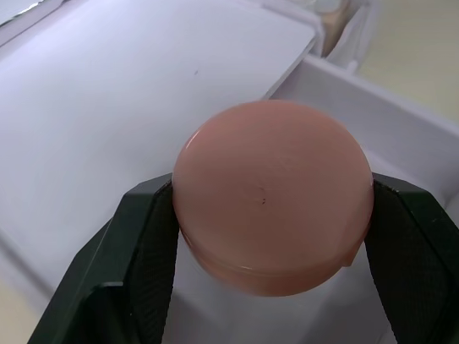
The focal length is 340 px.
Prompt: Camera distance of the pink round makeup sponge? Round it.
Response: Looks like 8cm.

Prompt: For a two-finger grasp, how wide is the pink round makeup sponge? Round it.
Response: I'd say 5cm.

